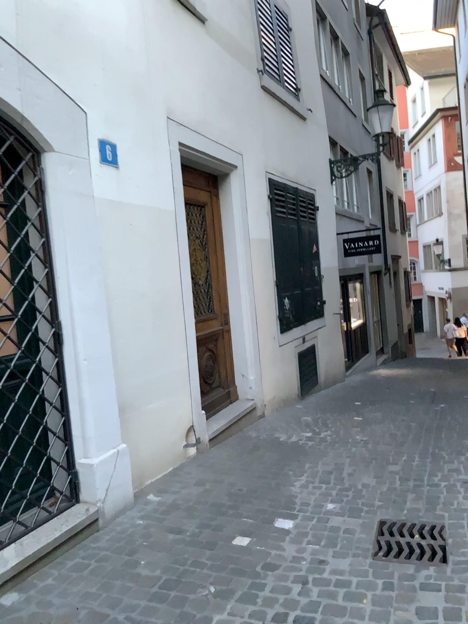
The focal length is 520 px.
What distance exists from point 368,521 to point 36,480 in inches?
76.4

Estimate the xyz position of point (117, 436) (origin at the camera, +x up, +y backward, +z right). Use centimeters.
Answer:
(-87, -344, -76)

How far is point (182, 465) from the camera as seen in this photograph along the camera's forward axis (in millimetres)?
4230

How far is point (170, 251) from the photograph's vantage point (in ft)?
14.1

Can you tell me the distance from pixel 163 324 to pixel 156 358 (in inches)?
11.6

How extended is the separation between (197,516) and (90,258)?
5.75ft

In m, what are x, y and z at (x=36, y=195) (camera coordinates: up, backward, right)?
(0.66, -3.12, -1.18)

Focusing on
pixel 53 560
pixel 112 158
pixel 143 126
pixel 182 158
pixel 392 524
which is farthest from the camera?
pixel 182 158

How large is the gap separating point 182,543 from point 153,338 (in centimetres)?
155

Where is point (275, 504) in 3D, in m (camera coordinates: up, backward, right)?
(-1.30, -3.39, 0.28)

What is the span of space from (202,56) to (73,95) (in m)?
2.07

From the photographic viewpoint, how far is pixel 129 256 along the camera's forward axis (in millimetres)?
3703

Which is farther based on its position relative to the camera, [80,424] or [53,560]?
[80,424]

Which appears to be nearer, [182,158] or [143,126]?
[143,126]

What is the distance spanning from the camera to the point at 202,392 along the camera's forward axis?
4.85 meters

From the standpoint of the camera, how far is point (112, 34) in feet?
11.7

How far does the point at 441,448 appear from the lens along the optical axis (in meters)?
4.22

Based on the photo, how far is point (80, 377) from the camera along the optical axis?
3.19 m

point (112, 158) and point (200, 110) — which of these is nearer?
point (112, 158)

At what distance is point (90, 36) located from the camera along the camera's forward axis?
132 inches

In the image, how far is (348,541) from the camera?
2.88 meters

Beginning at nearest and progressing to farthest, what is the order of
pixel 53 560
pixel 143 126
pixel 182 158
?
pixel 53 560 → pixel 143 126 → pixel 182 158

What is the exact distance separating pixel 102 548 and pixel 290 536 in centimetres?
105
